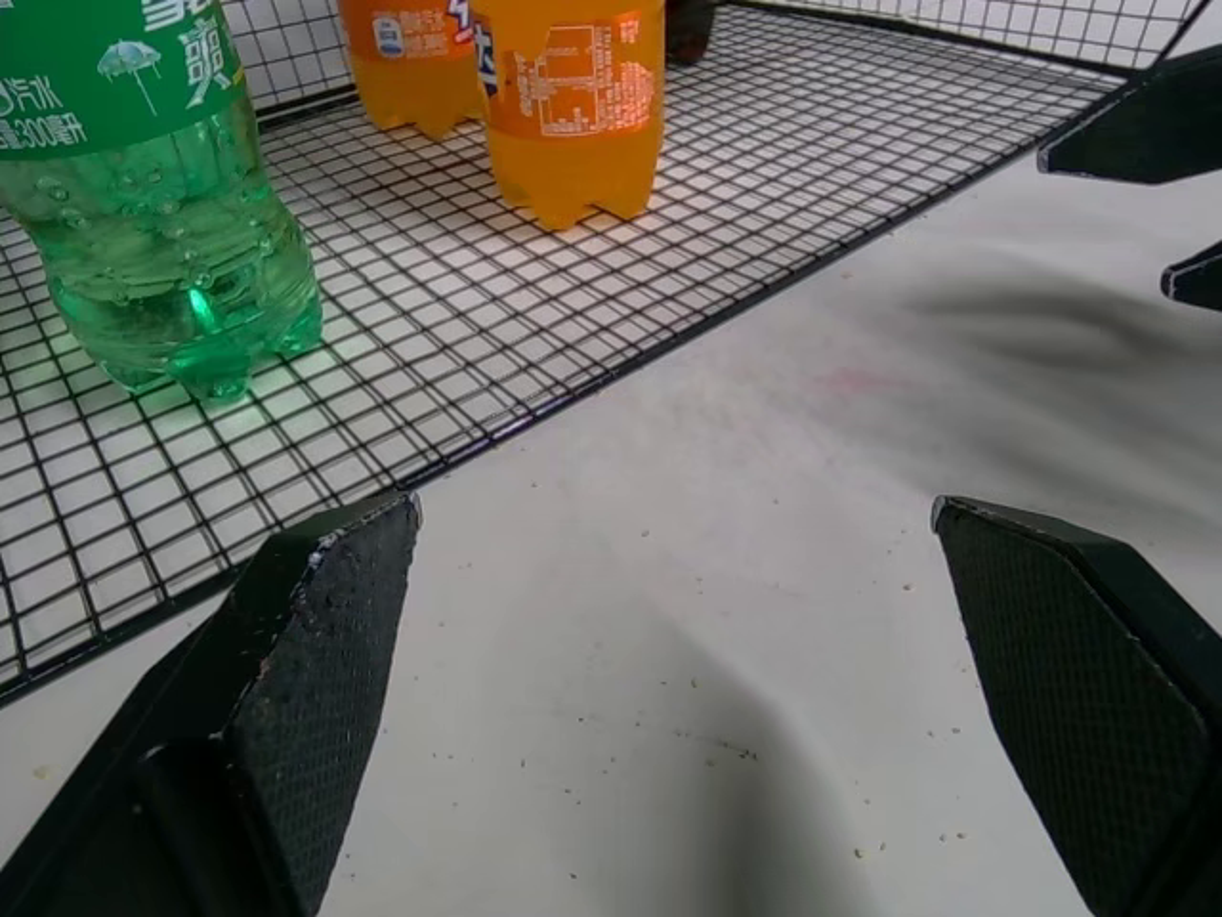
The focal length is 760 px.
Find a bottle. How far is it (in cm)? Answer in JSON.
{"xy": [569, 67], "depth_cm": 21.9}
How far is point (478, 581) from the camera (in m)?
0.151
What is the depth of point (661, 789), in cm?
11.9
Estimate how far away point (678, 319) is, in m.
0.213
